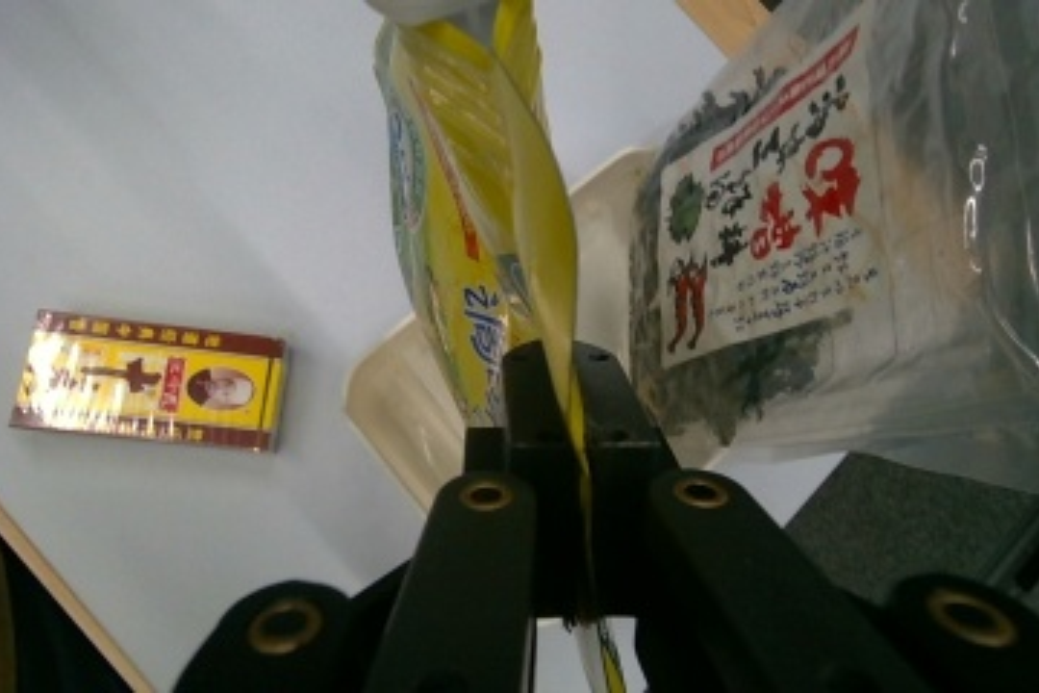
Question: How much is the width of the small box near 125,379?
Answer: About 5.7cm

Question: Determine the length of the small box near 125,379.
Answer: About 12.1cm

Question: Guess how far the small box near 125,379 is from the lens.
Answer: About 30.8cm

